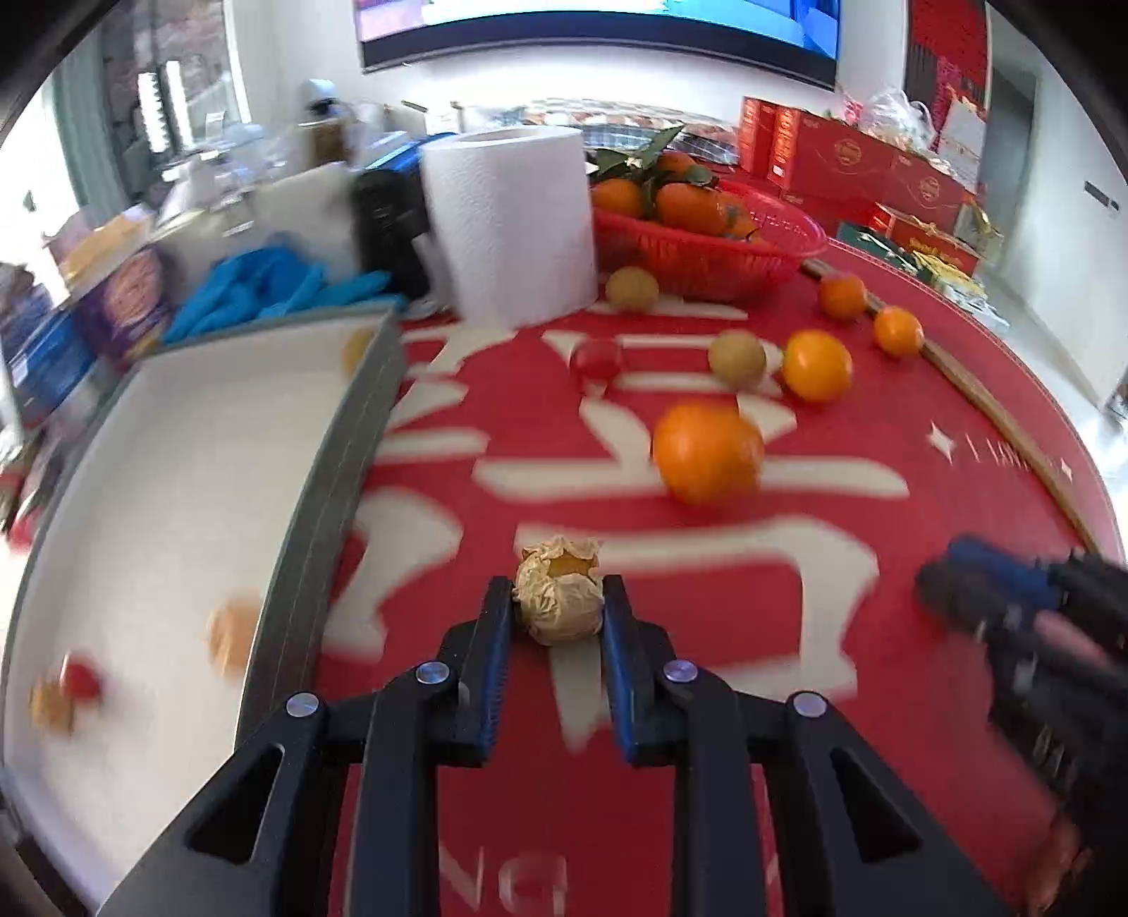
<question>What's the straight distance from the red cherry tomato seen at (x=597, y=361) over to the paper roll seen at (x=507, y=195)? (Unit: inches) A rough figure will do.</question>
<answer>3 inches.</answer>
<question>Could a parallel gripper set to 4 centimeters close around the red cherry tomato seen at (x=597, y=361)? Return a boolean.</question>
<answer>True</answer>
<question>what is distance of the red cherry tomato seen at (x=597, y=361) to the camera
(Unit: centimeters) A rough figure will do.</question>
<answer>18 centimeters.</answer>
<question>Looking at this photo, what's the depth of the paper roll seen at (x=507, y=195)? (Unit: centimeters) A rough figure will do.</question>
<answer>16 centimeters.</answer>
